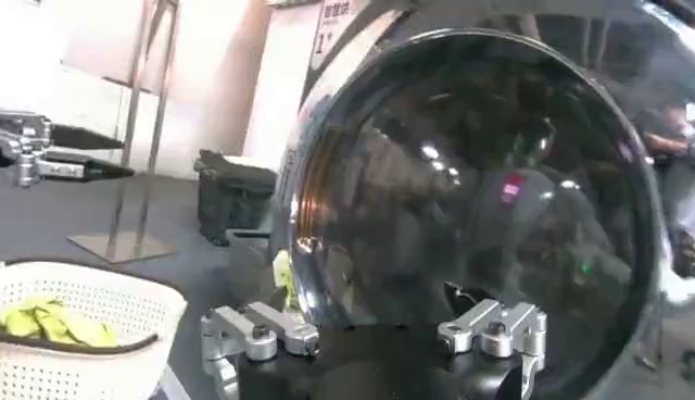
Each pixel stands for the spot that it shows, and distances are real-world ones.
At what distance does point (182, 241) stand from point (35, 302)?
1.00 m

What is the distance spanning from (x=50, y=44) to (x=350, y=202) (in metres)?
3.17

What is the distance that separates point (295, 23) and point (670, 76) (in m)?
2.08

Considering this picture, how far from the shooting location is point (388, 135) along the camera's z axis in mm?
521

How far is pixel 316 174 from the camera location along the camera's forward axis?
0.56 m

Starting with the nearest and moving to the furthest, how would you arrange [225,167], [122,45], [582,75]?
[582,75]
[122,45]
[225,167]

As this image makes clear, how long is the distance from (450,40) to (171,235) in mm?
1731

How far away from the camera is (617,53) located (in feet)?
0.97

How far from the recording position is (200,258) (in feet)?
5.23

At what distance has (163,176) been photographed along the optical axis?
9.863ft

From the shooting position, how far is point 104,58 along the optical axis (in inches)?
51.10

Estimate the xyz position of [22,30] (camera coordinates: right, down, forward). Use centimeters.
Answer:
(-227.6, -121.2, 246.8)

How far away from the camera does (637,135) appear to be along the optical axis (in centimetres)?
28.4

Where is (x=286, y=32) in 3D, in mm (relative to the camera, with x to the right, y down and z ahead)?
(-384, -1020, 2090)

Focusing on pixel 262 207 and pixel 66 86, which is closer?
pixel 262 207

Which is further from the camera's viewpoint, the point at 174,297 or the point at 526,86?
the point at 174,297

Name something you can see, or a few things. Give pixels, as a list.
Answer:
- dryer door (478, 185)

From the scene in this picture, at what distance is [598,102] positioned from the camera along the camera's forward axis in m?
0.31
